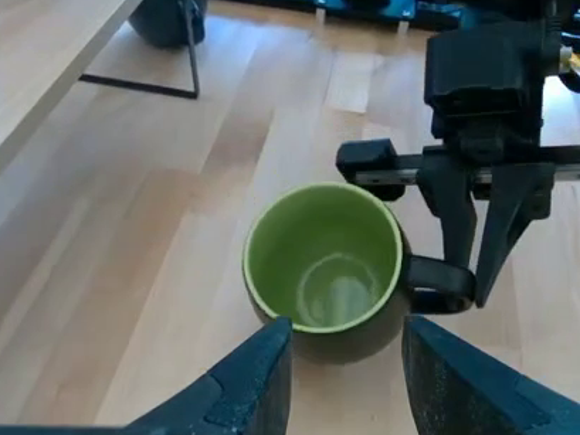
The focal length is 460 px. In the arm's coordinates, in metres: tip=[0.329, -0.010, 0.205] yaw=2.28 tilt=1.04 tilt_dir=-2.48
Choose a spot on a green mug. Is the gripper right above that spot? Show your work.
Green mug: pixel (335, 277)
Spot straight below the gripper: below the picture
Error right in the picture ≈ 0.019 m
Error up in the picture ≈ 0.111 m
Picture right, in the arm's axes = (cos(yaw), sin(yaw)) = (cos(2.28), sin(2.28)) = (-0.651, 0.759)
Picture up, in the arm's axes = (-sin(yaw), cos(yaw)) = (-0.759, -0.651)
Move = error right * picture right + error up * picture up = 0.019 * (-0.651, 0.759) + 0.111 * (-0.759, -0.651) = (-0.097, -0.058) m
New position = tip + move = (0.329, -0.010) + (-0.097, -0.058) = (0.232, -0.068) m
Distance to move = sqrt((-0.097)^2 + (-0.058)^2) = 0.113 m
Lined up (within 0.02 m)? 0.113 >= 0.02, so no
